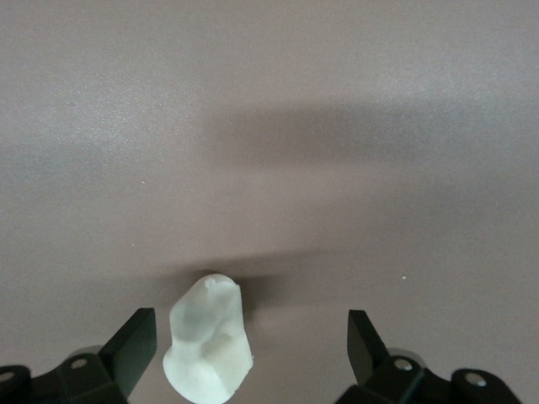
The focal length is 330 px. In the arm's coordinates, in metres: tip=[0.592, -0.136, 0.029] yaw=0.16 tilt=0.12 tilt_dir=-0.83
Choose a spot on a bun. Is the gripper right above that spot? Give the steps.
Bun: at (209, 347)
Going straight down, the gripper lands at: (251, 297)
Error right in the picture ≈ -0.021 m
Error up in the picture ≈ -0.007 m
Picture right, in the arm's axes = (cos(yaw), sin(yaw)) = (cos(0.16), sin(0.16)) = (0.987, 0.159)
Picture up, in the arm's axes = (-sin(yaw), cos(yaw)) = (-0.159, 0.987)
Move = error right × picture right + error up × picture up = -0.021 × (0.987, 0.159) + (-0.007) × (-0.159, 0.987) = (-0.020, -0.010) m
Goal = tip + move = (0.592, -0.136) + (-0.020, -0.010) = (0.572, -0.146) m
Distance to move = √((-0.020)² + (-0.010)²) = 0.022 m
Lined up (within 0.02 m)? 0.022 ≥ 0.02, so no
